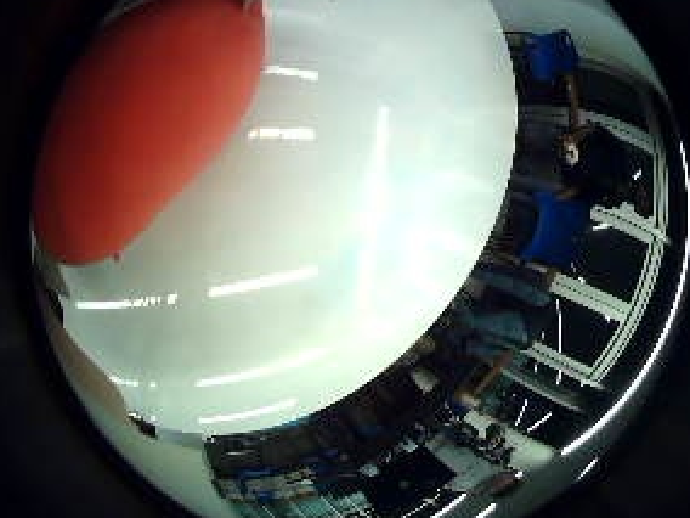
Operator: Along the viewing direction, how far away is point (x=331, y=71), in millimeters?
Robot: 70 mm
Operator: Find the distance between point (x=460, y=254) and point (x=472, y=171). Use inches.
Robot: 4.7 in
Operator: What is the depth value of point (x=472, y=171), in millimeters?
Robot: 175 mm
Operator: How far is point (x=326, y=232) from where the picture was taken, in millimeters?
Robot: 116 mm
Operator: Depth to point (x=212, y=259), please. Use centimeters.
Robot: 8.8 cm
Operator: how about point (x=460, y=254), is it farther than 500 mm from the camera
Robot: nope
